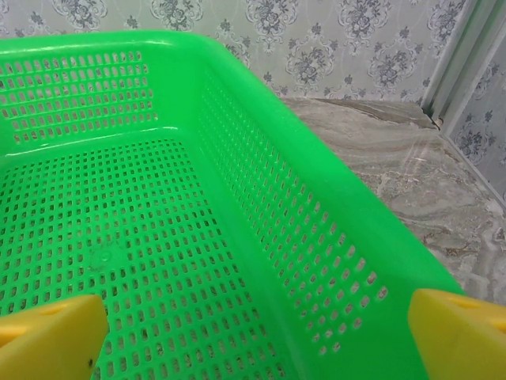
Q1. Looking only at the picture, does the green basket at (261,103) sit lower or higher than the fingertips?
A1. Higher

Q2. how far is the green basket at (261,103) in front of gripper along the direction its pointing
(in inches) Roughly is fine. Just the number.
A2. 6

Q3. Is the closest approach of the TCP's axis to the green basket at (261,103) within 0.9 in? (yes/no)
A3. No

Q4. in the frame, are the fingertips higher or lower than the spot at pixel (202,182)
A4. Lower

